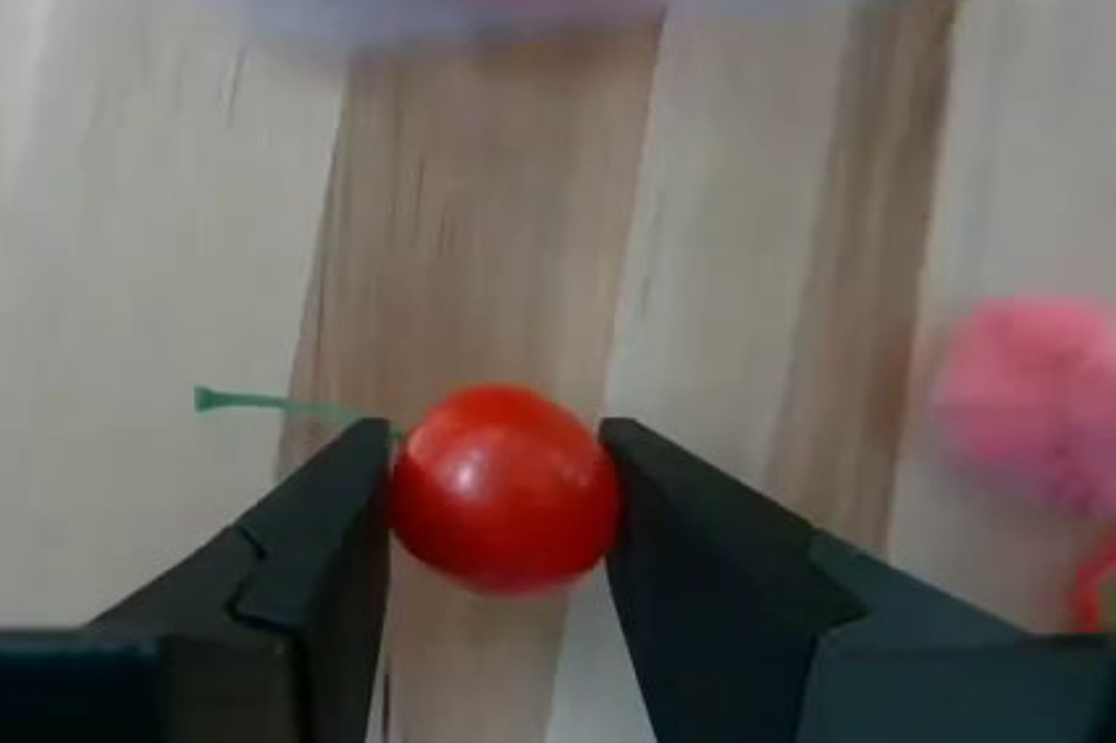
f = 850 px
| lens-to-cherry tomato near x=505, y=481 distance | 9 cm |
